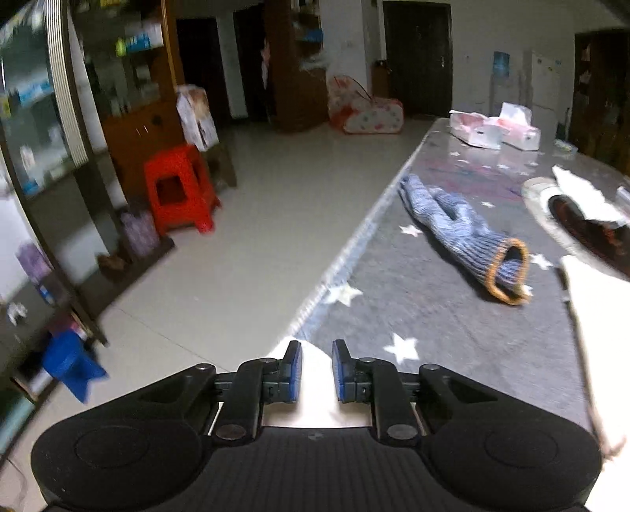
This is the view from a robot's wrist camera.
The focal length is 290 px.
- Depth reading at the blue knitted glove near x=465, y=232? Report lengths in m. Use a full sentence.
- The scene depth at the blue knitted glove near x=465, y=232 is 0.23 meters.
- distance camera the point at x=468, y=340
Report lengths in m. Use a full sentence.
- Relative to the camera, the point at x=468, y=340 sits at a depth of 0.18 meters.
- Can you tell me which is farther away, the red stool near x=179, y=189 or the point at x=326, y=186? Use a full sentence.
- Given the red stool near x=179, y=189 and the point at x=326, y=186, the farther one from the lens is the point at x=326, y=186.
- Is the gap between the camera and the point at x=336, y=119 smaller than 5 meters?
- Yes.
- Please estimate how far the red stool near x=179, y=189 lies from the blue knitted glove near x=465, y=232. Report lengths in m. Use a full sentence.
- distance from the red stool near x=179, y=189 to the blue knitted glove near x=465, y=232 is roughly 1.67 meters
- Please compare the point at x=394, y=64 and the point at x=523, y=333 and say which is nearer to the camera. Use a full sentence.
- Looking at the point at x=394, y=64 and the point at x=523, y=333, what sits nearer the lens is the point at x=523, y=333.
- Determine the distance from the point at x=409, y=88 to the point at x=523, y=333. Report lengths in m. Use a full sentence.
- From the point at x=409, y=88 to the point at x=523, y=333 it is 4.79 meters.
